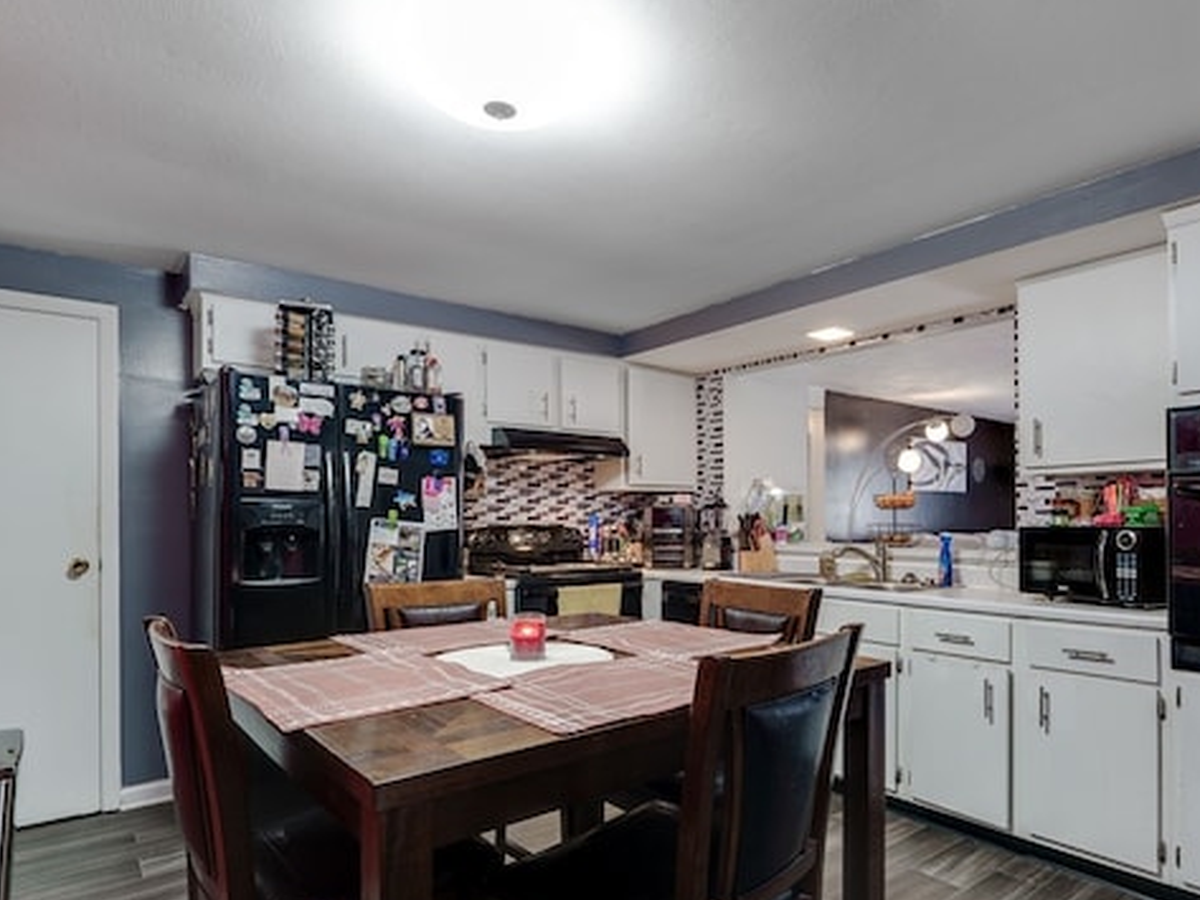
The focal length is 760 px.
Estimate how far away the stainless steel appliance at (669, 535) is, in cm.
441.8
